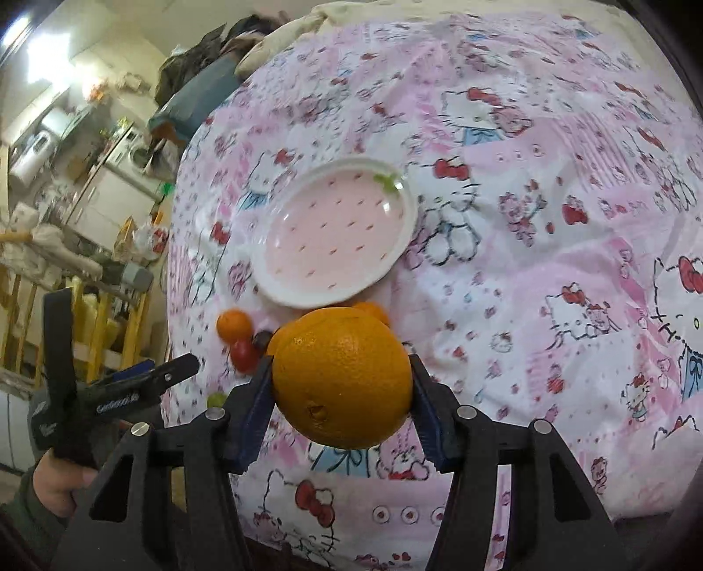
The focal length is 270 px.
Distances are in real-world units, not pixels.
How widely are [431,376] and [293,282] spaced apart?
0.571 ft

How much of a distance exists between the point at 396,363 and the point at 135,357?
1.546m

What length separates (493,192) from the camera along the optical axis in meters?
0.216

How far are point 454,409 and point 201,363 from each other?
1.031ft

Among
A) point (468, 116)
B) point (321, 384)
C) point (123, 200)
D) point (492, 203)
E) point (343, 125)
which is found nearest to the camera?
point (321, 384)

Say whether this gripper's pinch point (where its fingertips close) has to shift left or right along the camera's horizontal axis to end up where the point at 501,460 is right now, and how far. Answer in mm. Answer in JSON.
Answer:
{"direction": "right", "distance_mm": 45}

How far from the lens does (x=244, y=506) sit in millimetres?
202

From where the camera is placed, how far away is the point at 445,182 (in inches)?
9.83

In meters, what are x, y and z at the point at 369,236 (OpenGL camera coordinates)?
(0.030, 0.060, -0.283)

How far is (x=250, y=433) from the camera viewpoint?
0.069 metres

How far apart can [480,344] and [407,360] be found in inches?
4.74

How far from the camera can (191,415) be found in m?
0.277

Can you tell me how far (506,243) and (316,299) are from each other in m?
0.183

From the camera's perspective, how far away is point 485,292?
20.2cm

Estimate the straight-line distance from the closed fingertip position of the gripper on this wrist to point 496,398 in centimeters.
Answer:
11.8

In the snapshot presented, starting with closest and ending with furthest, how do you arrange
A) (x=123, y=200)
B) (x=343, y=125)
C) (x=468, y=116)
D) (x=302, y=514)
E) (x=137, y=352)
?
(x=302, y=514) → (x=468, y=116) → (x=343, y=125) → (x=137, y=352) → (x=123, y=200)

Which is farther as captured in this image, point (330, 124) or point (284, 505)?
point (330, 124)

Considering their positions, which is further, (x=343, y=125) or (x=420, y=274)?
(x=343, y=125)

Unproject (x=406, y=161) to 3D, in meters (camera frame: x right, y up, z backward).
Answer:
(0.077, 0.154, -0.286)

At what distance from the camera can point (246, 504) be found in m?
0.202

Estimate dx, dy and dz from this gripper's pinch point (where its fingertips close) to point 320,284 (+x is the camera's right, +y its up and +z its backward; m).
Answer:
(-0.022, 0.045, -0.152)

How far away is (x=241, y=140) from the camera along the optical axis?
43.7 cm

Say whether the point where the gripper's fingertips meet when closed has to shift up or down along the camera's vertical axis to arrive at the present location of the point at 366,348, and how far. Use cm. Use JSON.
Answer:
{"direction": "up", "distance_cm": 1.8}

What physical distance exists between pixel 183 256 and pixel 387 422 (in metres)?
0.501

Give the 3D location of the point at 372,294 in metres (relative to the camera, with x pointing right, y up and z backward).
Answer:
(0.030, -0.002, -0.254)

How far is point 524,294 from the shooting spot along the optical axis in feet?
0.607

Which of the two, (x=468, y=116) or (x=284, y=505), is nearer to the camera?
(x=284, y=505)
